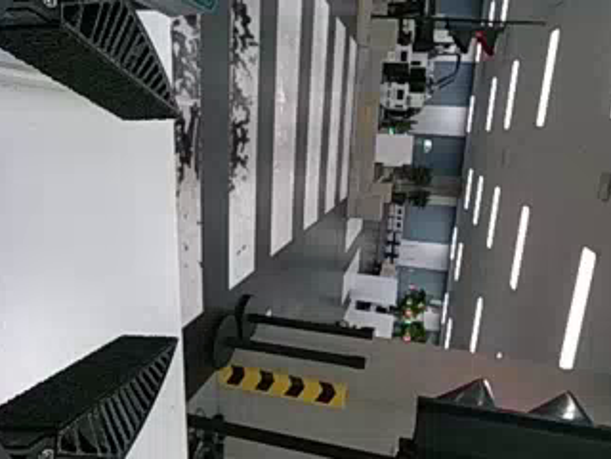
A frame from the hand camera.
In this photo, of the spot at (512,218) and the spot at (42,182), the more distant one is the spot at (512,218).
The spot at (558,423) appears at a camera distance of 1.48 m.
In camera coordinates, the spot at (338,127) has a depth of 5.32 m.
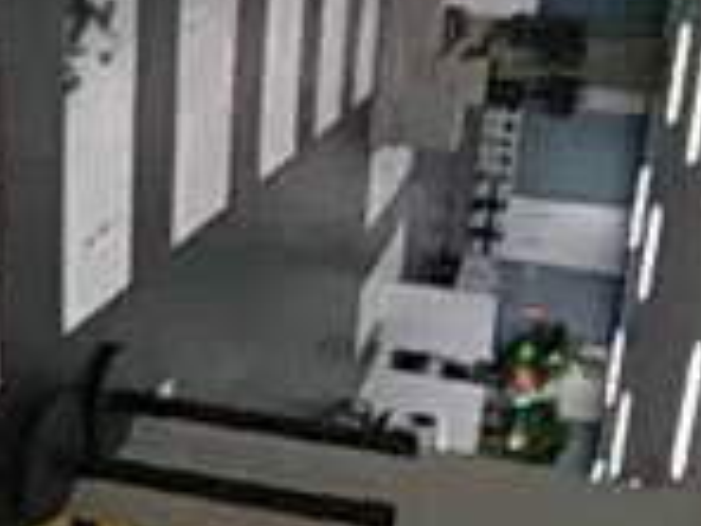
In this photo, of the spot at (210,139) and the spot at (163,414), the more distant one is the spot at (210,139).
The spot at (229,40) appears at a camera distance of 3.54 m.
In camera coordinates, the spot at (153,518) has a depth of 2.69 m.
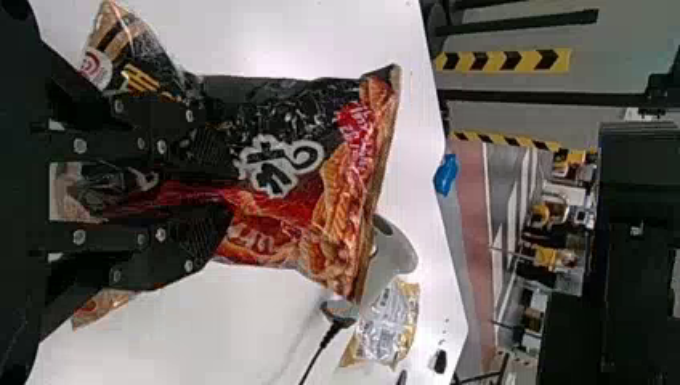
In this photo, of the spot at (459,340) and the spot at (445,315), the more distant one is the spot at (459,340).
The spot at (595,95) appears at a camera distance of 1.28 m.
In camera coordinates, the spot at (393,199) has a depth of 0.57 m.
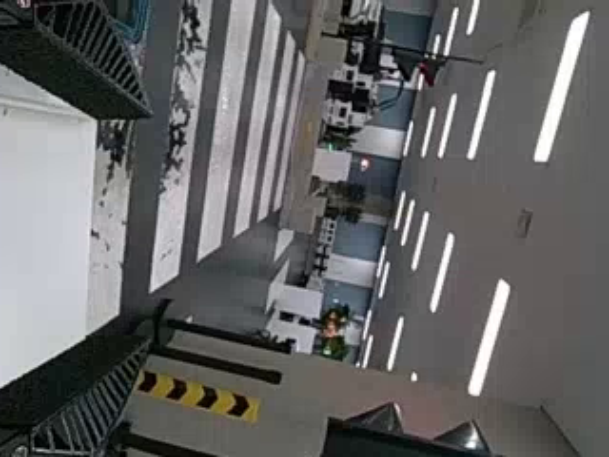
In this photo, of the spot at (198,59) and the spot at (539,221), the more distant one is the spot at (539,221).
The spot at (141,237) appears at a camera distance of 2.26 m.
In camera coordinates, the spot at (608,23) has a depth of 3.10 m.
